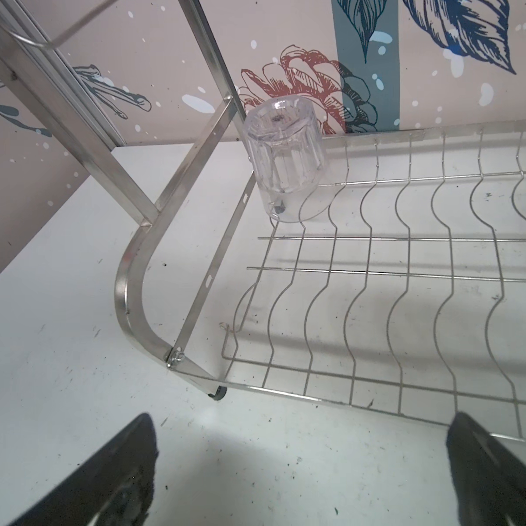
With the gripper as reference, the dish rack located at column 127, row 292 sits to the left.
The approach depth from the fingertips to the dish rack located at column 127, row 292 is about 10.0 cm.
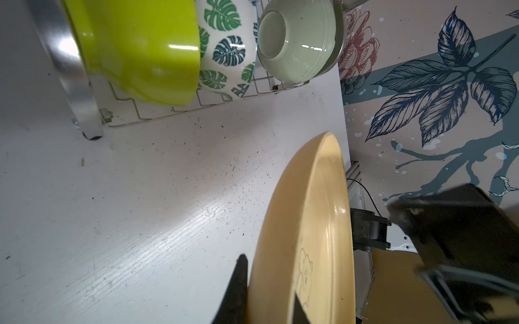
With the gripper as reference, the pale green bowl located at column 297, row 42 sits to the right.
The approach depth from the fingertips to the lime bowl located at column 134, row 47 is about 6.6 cm.
